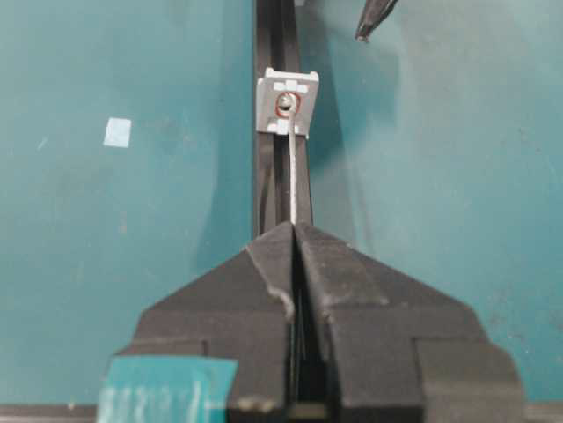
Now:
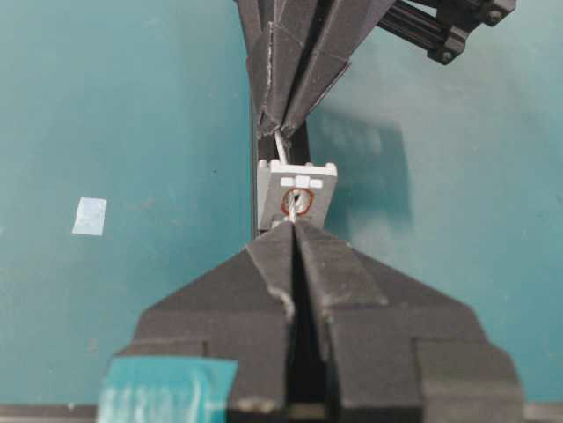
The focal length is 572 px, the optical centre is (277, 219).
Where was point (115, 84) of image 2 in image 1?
[136, 29]
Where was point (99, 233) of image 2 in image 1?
[126, 145]
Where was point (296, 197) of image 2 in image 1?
[286, 99]
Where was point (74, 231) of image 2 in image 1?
[105, 143]
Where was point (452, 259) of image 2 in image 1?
[427, 174]
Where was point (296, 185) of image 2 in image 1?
[286, 89]
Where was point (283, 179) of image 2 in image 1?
[276, 83]
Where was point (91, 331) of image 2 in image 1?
[120, 218]
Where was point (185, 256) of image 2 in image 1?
[197, 165]
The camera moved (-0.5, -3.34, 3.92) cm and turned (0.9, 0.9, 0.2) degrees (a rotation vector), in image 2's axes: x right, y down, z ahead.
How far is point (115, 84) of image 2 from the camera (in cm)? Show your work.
In image 1: (136, 29)
Lens distortion: small
Without the rotation = (136, 29) rotated by (-0.9, -0.9, -0.2) degrees = (127, 39)
Parallax in y = 39 - 84 = -45 px
Pixels from centre = 39 - 219 = -180 px
Depth = (focal length × move down - pixels from centre × move ahead) / parallax = (572 × (-3.34) - (-180) × 3.92) / (-45) = (-1910.48 - (-705.6)) / (-45) = -1204.88 / (-45) = 26.8 cm
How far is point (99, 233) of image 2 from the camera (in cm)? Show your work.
In image 1: (126, 145)
Lens distortion: small
Without the rotation = (126, 145) rotated by (-0.9, -0.9, -0.2) degrees = (116, 154)
Parallax in y = 154 - 233 = -79 px
Pixels from centre = 154 - 219 = -65 px
Depth = (focal length × move down - pixels from centre × move ahead) / parallax = (572 × (-3.34) - (-65) × 3.92) / (-79) = (-1910.48 - (-254.8)) / (-79) = -1655.68 / (-79) = 21.0 cm
